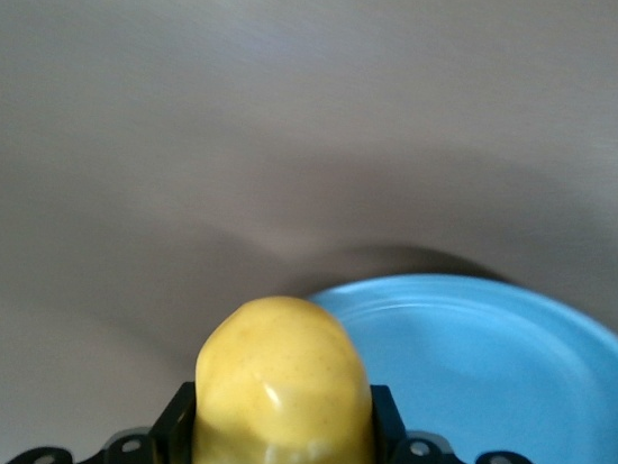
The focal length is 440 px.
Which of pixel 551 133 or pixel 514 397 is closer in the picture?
pixel 551 133

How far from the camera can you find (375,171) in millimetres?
165

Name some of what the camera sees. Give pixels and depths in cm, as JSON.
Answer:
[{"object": "potato", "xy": [281, 397], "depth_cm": 11.8}, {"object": "blue plate", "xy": [496, 358], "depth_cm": 17.1}]

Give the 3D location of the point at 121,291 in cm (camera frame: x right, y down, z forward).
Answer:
(-8.4, 2.7, 19.6)

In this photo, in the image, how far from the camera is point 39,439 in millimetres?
226

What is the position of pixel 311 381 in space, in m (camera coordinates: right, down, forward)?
(0.001, 0.042, 0.120)

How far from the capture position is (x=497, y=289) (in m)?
0.156

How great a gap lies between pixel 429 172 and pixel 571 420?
0.387 feet

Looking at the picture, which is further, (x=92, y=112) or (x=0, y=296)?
(x=0, y=296)

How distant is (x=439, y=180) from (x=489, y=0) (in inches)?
2.42

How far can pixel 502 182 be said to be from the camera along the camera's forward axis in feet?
0.521

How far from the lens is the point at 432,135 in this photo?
15.9 centimetres

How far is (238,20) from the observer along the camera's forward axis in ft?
0.521

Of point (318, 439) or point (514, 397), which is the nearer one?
point (318, 439)

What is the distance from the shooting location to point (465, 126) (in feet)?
0.512

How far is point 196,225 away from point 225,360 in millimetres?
72

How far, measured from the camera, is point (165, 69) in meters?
0.167

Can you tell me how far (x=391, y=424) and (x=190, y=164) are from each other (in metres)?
0.121
